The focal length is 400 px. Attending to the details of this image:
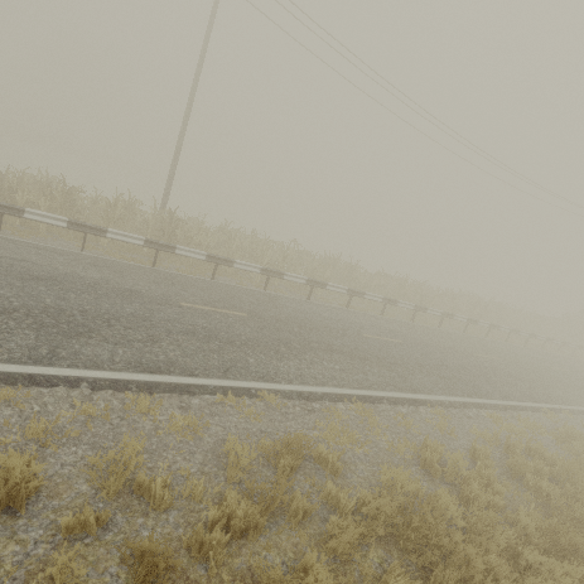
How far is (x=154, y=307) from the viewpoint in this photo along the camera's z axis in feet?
30.9

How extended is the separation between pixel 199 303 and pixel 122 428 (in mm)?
5474

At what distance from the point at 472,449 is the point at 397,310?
14.5m

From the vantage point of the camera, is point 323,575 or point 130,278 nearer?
point 323,575

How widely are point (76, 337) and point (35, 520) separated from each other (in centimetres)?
364

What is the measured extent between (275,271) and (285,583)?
12.1 m

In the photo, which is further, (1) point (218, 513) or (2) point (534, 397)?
(2) point (534, 397)

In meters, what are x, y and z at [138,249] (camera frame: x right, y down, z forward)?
(-5.42, -1.51, 15.03)

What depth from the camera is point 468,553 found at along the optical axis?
4.33 m

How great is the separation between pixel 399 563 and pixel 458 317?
17.9 metres

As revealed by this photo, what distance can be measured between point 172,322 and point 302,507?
17.4 ft

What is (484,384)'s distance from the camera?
39.9 ft

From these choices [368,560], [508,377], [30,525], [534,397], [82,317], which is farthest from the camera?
[508,377]

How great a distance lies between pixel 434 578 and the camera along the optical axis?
14.0 feet

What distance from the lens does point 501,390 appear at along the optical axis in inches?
478

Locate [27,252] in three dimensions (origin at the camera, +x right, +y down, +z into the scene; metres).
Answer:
(-6.39, -0.93, 10.47)

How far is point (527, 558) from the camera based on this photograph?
492 cm

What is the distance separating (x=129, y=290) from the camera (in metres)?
9.97

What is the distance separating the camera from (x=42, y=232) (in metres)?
13.2

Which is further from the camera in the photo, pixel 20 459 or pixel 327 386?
pixel 327 386

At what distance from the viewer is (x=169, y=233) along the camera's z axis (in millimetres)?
15659

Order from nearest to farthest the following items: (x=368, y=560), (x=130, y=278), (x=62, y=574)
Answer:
(x=62, y=574), (x=368, y=560), (x=130, y=278)
